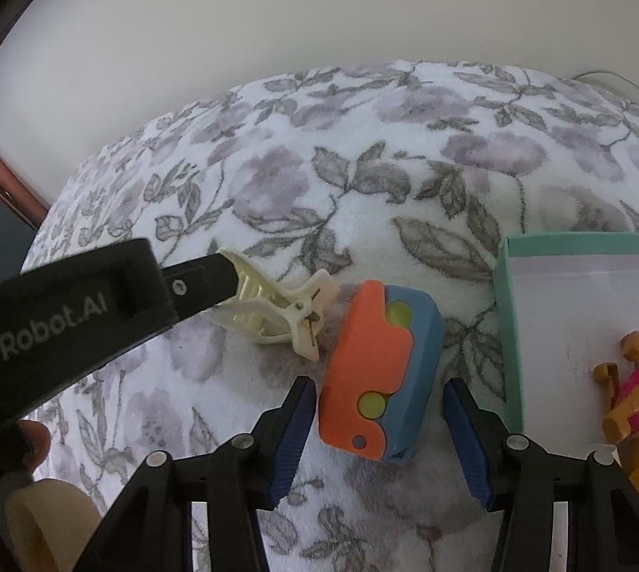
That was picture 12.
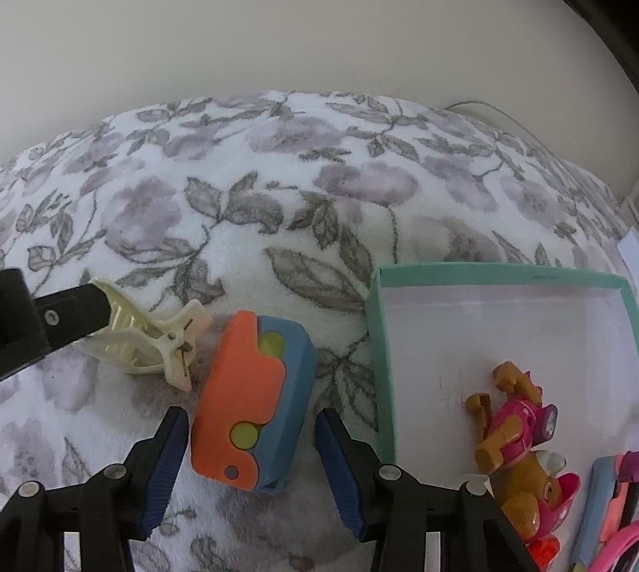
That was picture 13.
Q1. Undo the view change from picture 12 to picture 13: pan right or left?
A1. Left.

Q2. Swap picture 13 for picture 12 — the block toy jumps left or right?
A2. Right.

